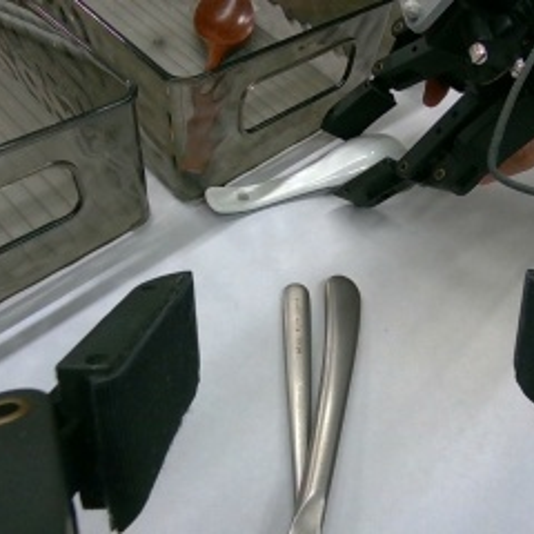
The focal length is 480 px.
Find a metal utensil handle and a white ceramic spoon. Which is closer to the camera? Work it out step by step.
Metal utensil handle: pixel (294, 299), depth ≈ 23.4 cm
White ceramic spoon: pixel (357, 154), depth ≈ 27.4 cm
Comparison: 23.4 < 27.4
Answer: metal utensil handle
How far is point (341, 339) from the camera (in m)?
0.223
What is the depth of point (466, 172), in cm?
21.4
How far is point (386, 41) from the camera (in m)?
0.308
